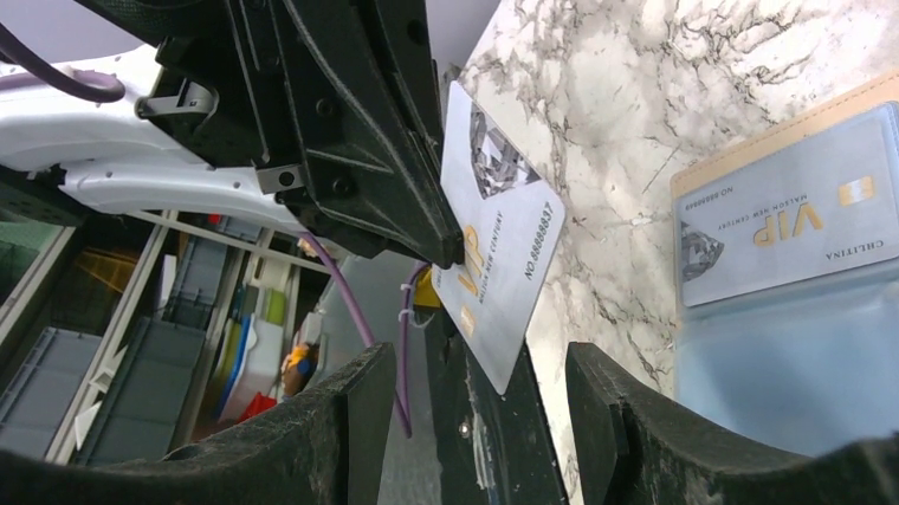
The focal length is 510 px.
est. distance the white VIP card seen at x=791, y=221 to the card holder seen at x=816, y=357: 56 millimeters
